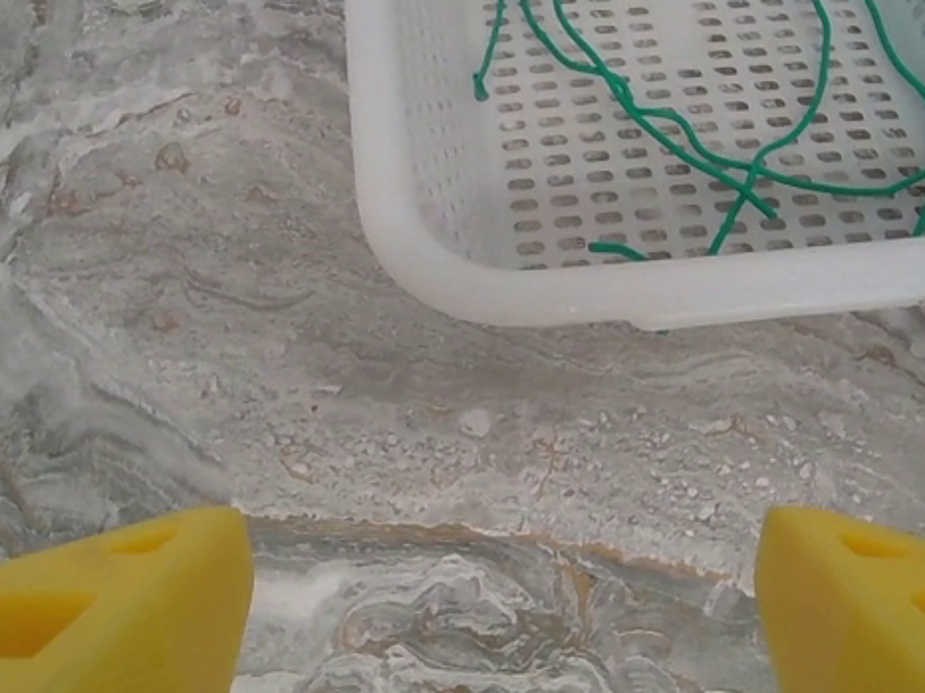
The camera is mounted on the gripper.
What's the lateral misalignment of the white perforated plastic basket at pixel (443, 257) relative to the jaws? Estimate: 1.4 centimeters left.
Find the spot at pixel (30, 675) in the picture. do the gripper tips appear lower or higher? The gripper tips are higher in the picture.
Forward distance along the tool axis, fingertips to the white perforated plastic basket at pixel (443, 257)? 9.6 centimeters forward.
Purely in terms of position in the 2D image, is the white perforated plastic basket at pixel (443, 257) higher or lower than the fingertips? The white perforated plastic basket at pixel (443, 257) is higher in the 2D image.
